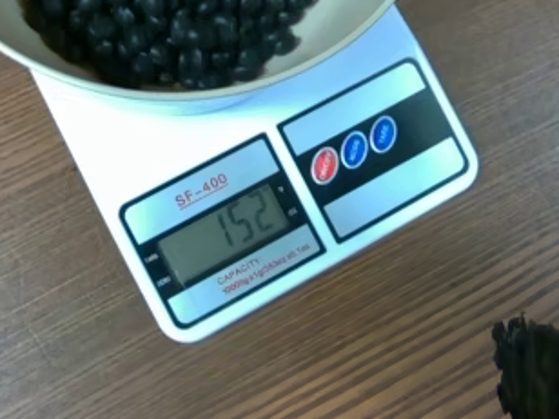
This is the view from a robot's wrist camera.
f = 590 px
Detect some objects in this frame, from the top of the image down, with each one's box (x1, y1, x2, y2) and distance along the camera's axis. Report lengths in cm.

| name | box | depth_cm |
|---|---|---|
| white kitchen scale | [34, 7, 479, 343] | 24.1 |
| black bean | [87, 15, 118, 40] | 21.2 |
| black bean | [178, 47, 205, 78] | 21.7 |

